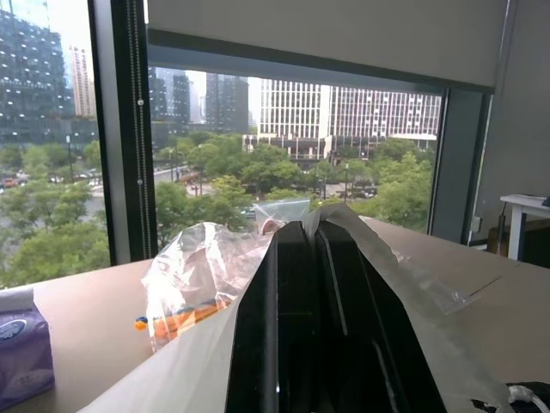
[request] closer to camera: the spot at x=322, y=218 or the spot at x=341, y=259? Answer in a sentence.
[reply] It looks like the spot at x=341, y=259 is nearer.
[request] closer to camera: the spot at x=366, y=261 or the spot at x=130, y=179? Answer in a sentence.
[reply] It looks like the spot at x=366, y=261 is nearer.
[request] closer to camera: the spot at x=97, y=64 or the spot at x=314, y=249? Answer in a sentence.
[reply] It looks like the spot at x=314, y=249 is nearer.
[request] The spot at x=341, y=259 to the spot at x=366, y=261, how far, in m? Tell me briefly.
[reply] Around 0.006 m, point to point.
[request] Work out how far the spot at x=126, y=110 is from the camera's viewpoint. Answer in m. Answer in a sentence.
[reply] The depth is 0.651 m.
[request] What is the Euclidean distance between the spot at x=130, y=179 and the spot at x=322, y=218, in m? Tell me briefly.
[reply] roughly 0.679 m
